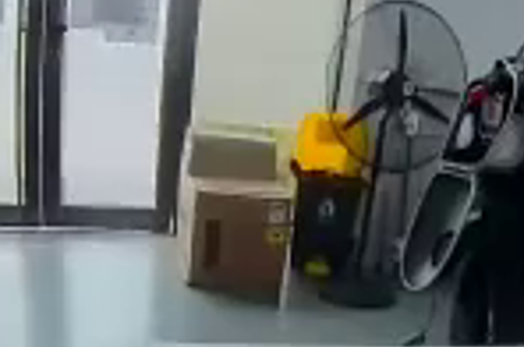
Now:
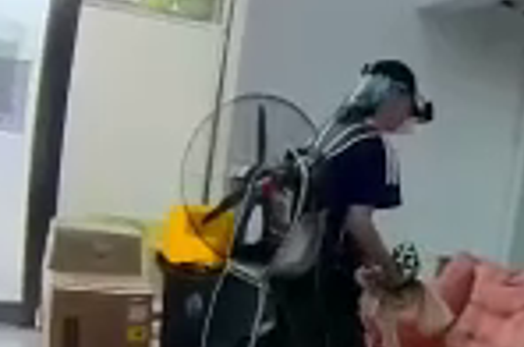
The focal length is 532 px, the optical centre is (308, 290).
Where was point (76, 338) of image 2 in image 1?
[216, 239]
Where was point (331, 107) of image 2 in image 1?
[461, 17]
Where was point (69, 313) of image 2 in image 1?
[210, 216]
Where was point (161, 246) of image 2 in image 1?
[294, 153]
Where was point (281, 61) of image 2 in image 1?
out of view
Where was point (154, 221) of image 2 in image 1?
[286, 129]
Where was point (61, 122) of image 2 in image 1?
[193, 32]
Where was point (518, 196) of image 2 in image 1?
out of view
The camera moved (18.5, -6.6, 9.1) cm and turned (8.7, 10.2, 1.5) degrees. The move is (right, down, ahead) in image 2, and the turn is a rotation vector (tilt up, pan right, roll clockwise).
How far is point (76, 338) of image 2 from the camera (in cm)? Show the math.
Same point in image 1: (216, 239)
Lens distortion: too large to triangulate
Estimated depth ≈ 230.0 cm
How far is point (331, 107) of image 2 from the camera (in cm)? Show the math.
Same point in image 1: (461, 17)
Lens distortion: too large to triangulate
Estimated depth ≈ 316.1 cm
